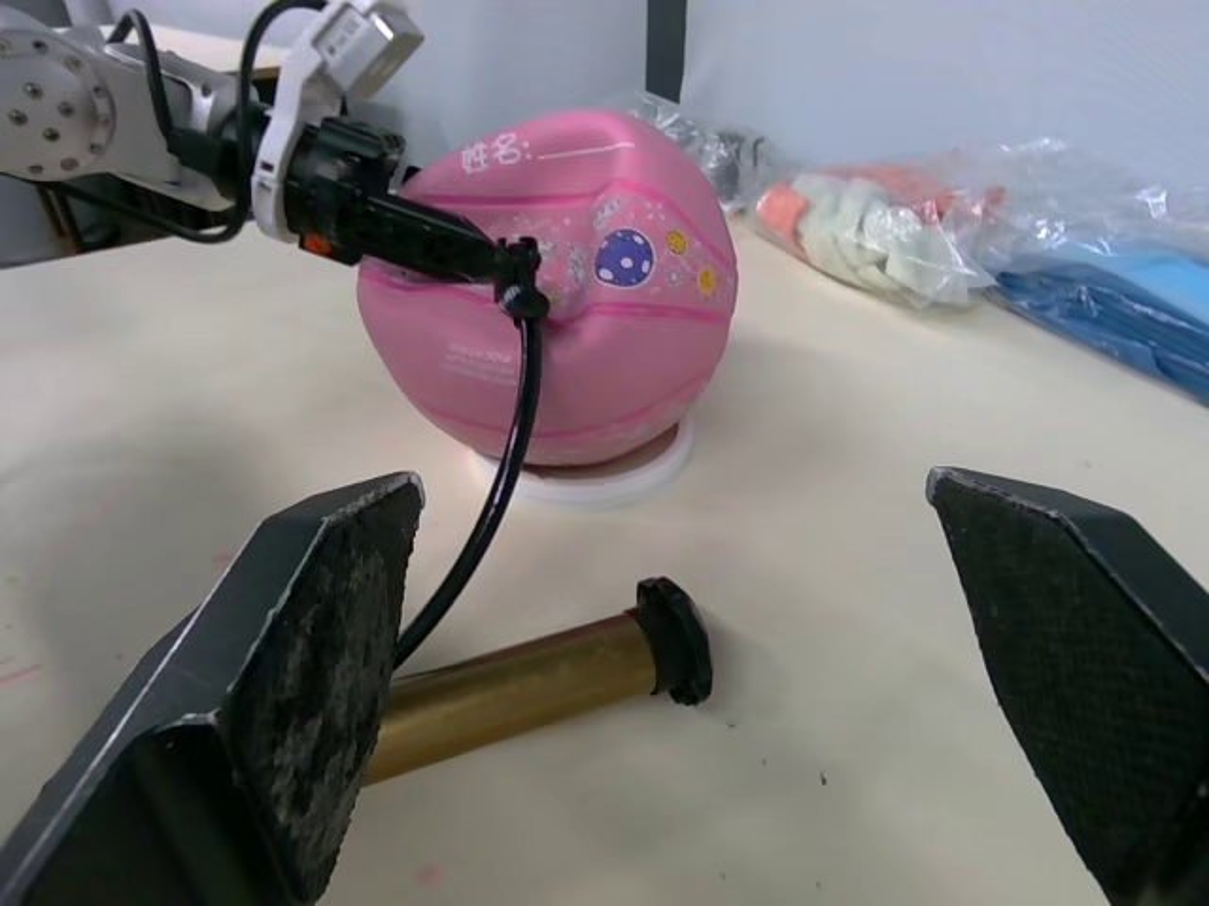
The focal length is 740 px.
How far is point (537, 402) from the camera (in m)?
0.278
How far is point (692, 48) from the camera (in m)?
0.967
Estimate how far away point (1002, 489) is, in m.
0.086
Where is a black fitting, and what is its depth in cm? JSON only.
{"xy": [665, 612], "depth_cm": 25.3}
